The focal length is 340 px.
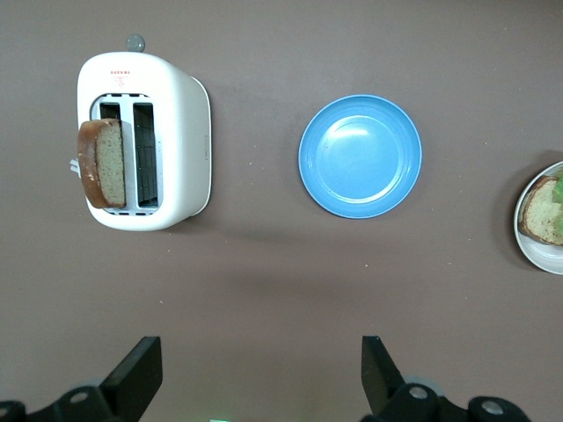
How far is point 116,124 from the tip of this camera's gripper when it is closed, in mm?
355

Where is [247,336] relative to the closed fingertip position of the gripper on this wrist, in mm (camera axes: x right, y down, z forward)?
(-58, 163, 469)

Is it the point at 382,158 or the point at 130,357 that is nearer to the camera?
the point at 130,357

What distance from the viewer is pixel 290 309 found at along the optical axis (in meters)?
0.62

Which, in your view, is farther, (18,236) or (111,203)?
(18,236)

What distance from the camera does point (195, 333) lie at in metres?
0.64

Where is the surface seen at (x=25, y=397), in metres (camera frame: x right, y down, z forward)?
(-0.511, 0.362, 0.671)

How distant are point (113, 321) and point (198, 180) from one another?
1.136 feet

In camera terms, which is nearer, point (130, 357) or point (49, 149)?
point (130, 357)

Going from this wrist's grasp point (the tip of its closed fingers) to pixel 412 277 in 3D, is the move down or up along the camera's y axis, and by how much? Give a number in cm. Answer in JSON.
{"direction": "down", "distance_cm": 4.9}

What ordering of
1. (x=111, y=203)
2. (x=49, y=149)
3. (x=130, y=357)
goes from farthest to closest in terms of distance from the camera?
(x=49, y=149), (x=111, y=203), (x=130, y=357)

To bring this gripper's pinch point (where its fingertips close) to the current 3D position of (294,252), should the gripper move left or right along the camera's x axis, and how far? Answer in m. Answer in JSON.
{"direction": "right", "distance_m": 0.028}

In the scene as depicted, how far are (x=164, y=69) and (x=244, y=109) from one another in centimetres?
17.5

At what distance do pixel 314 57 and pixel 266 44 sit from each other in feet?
0.26

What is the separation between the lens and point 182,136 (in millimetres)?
429

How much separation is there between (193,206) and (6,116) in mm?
379

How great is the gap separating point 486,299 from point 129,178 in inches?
24.41

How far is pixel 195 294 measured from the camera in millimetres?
622

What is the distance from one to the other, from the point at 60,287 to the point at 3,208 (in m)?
0.17

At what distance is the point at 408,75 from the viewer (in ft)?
1.79

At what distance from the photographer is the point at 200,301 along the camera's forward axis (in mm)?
624

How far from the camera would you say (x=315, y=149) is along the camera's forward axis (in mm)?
559

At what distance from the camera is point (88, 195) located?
374 millimetres

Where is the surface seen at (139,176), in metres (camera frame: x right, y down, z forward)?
(-0.189, -0.051, 0.443)

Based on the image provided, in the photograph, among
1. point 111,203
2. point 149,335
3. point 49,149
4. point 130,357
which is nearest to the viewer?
point 130,357

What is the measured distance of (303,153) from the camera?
0.55 meters

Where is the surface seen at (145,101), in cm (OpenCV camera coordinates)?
(-16.8, -13.8, 41.1)
